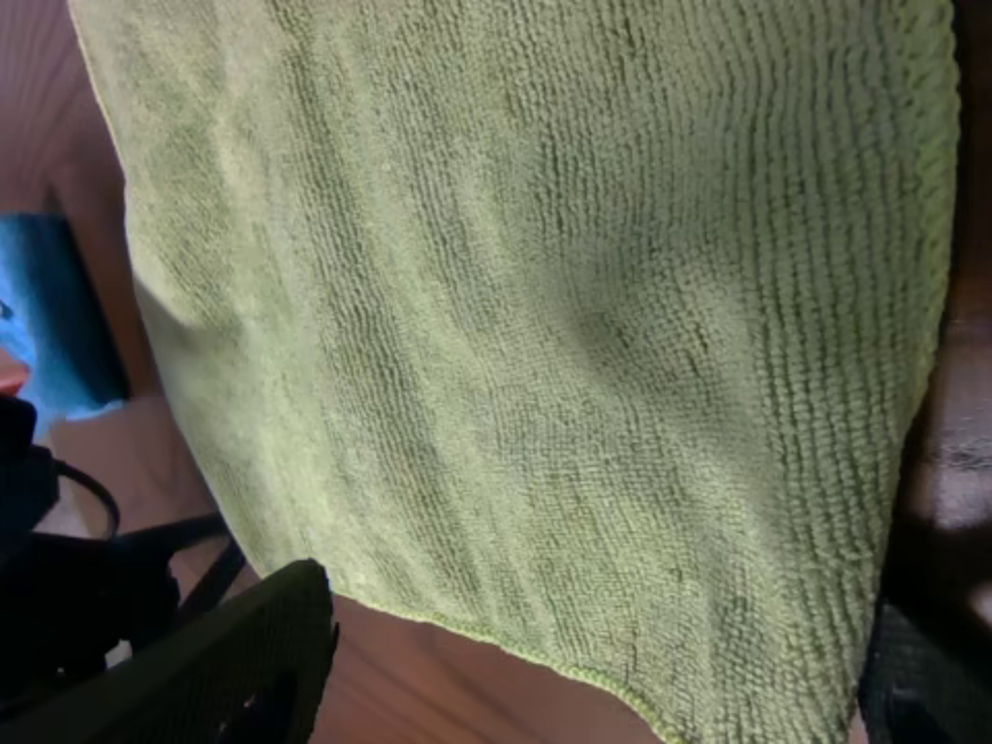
(1) To aim straight at the green cloth seen at (538, 230), how far up or down in the gripper's own frame should the gripper travel?
[a] 0.046 meters down
[b] 0.046 meters up
Solution: b
(2) How much approach distance remains between the fingertips and the green cloth seen at (538, 230)?
[a] 0.039 meters
[b] 0.067 meters
[c] 0.023 meters
Solution: a
(3) Are the gripper fingertips closer than 0.2 meters to the blue cloth seen at (46, 319)?
[a] Yes
[b] No
Solution: b
(4) The green cloth seen at (538, 230), left or right of the fingertips, and how much? Use metres.
Solution: 0.009 meters to the left.
